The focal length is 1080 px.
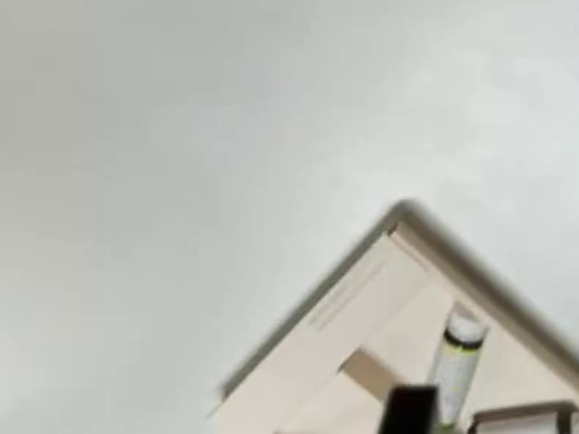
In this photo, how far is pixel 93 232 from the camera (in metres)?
0.675

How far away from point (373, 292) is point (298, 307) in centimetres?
6.1

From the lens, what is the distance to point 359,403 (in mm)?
664

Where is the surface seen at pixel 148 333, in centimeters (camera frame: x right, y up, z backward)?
(-8.4, -7.3, -69.4)

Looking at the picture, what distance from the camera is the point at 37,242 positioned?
69.0 cm

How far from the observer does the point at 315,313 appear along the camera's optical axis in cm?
62.6

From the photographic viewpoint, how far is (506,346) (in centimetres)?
61.8

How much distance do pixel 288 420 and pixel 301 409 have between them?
12mm

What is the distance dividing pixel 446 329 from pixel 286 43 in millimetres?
182

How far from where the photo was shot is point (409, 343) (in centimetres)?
63.8

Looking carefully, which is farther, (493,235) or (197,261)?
(197,261)

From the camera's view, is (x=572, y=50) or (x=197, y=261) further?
(x=197, y=261)

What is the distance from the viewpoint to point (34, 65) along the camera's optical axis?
2.112 feet

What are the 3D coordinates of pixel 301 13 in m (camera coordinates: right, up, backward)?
(0.008, 0.105, -0.585)

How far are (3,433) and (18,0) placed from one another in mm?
289

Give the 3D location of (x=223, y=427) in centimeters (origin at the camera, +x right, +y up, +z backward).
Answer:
(-4.0, -13.2, -68.8)

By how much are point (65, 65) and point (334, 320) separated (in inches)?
7.91

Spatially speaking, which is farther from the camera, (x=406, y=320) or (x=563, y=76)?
(x=406, y=320)

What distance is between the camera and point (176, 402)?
27.92 inches

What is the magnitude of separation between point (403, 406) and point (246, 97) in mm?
477

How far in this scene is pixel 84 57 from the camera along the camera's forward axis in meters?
0.633
